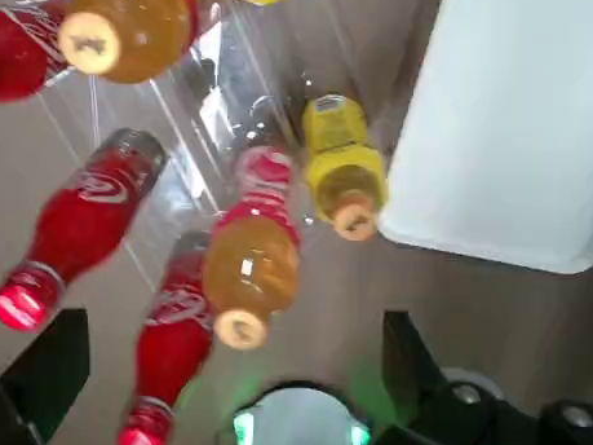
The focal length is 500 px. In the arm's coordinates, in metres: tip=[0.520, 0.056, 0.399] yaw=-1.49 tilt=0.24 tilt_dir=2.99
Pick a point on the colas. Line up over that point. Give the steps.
Colas: at (70, 232)
Spot straight below the gripper: (285, 71)
Gap right in the image ≈ -0.111 m
Gap up in the image ≈ -0.037 m
Image right, in the arm's axes = (cos(yaw), sin(yaw)) = (cos(-1.49), sin(-1.49)) = (0.081, -0.997)
Image up, in the arm's axes = (-sin(yaw), cos(yaw)) = (0.997, 0.081)
Move = gap right × image right + gap up × image up = -0.111 × (0.081, -0.997) + (-0.037) × (0.997, 0.081) = (-0.046, 0.108) m
Target = tip + move = (0.520, 0.056) + (-0.046, 0.108) = (0.474, 0.164) m
Length of the move = √((-0.046)² + 0.108²) = 0.117 m
Lined up before the move (within 0.02 m)? 0.117 ≥ 0.02, so no
